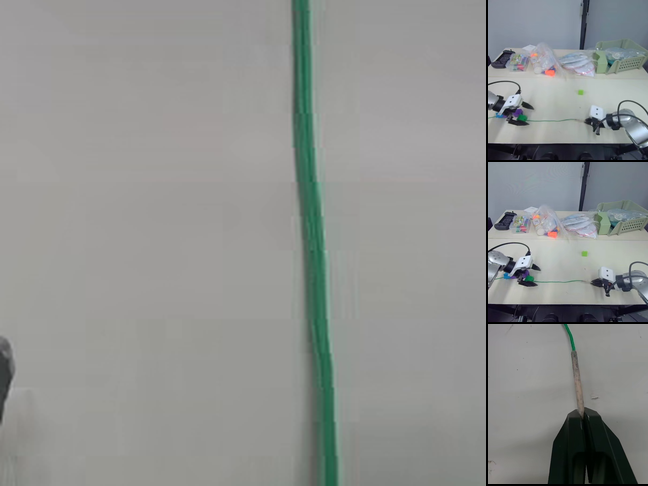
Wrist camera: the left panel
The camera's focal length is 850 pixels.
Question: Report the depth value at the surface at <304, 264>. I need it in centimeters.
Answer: 14.4 cm

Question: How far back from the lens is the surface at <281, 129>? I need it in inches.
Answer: 6.1 in

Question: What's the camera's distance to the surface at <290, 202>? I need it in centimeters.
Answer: 14.9 cm

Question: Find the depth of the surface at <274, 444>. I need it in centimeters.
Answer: 13.2 cm

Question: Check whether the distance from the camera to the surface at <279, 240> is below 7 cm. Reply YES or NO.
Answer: NO

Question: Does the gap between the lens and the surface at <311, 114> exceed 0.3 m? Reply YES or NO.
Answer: NO

